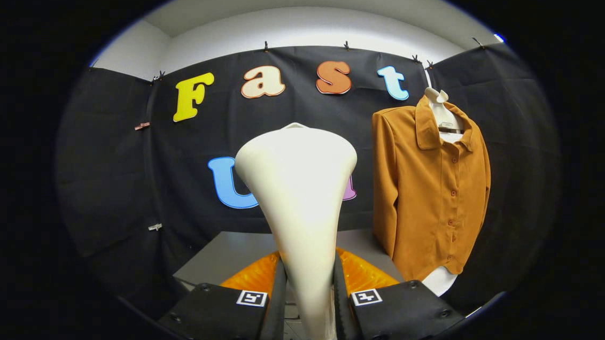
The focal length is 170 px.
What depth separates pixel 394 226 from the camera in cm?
35.3

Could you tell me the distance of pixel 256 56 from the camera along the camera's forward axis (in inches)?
31.80

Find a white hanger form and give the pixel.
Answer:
(444,115)

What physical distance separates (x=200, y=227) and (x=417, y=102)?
1692mm

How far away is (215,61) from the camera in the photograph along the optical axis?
78.1 centimetres

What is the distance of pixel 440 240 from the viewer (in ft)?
1.110

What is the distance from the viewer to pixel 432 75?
946 millimetres

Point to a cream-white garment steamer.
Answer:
(298, 199)

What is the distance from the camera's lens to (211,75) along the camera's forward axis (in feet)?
2.600

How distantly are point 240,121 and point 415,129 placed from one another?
2.610 ft

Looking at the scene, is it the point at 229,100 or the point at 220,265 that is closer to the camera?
the point at 220,265

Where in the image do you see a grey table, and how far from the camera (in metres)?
[232,252], 0.423 metres

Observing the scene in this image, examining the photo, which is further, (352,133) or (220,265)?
(352,133)

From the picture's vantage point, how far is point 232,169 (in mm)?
865

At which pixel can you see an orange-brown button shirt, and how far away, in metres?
(429, 188), 0.352 metres

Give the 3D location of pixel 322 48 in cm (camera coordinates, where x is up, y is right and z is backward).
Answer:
(88.4, 11.1, -84.2)

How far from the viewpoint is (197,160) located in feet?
2.747

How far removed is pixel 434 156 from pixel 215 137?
94.5 centimetres

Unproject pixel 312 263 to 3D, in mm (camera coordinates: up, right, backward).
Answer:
(-72, 6, -102)

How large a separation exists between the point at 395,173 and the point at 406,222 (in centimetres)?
14.3

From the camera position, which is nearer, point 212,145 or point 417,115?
point 417,115
